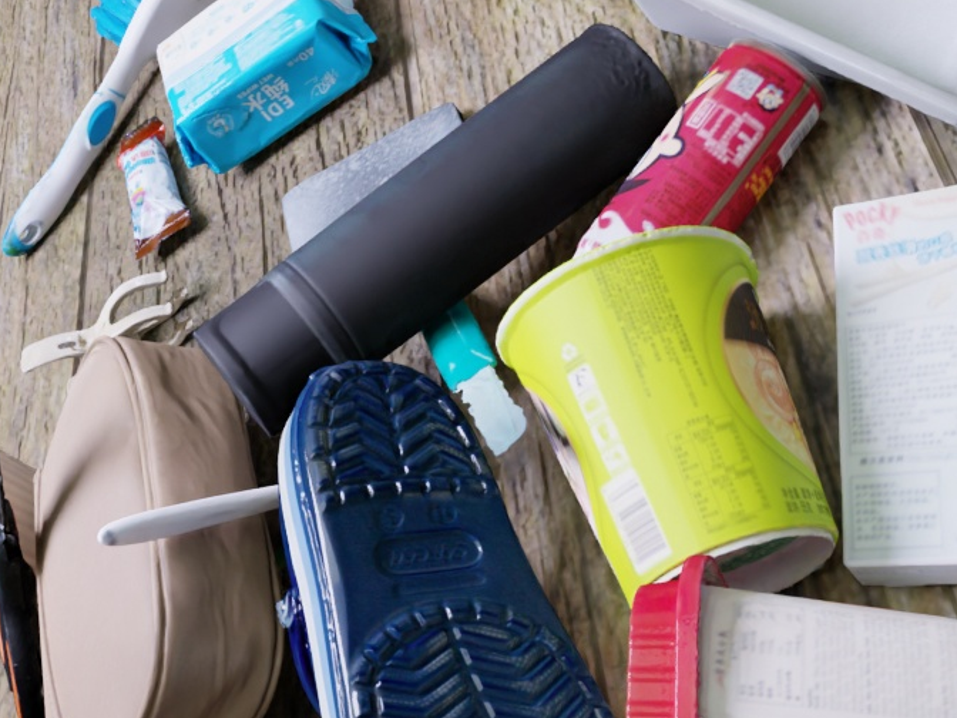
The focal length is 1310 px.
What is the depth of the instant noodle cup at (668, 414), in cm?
50.8
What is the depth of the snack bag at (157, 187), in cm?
83.2
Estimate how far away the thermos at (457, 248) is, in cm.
61.9
